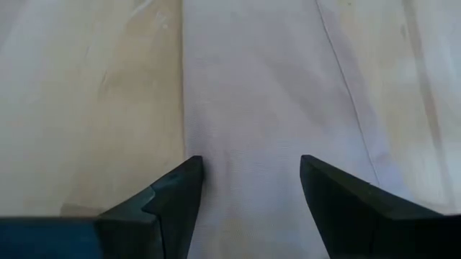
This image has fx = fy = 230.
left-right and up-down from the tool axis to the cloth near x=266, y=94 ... right: 1.0 cm; up: 2.8 cm
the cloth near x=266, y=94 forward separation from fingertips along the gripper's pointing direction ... 3.5 cm
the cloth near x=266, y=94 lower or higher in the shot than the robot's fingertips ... higher
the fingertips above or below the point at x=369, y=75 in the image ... below
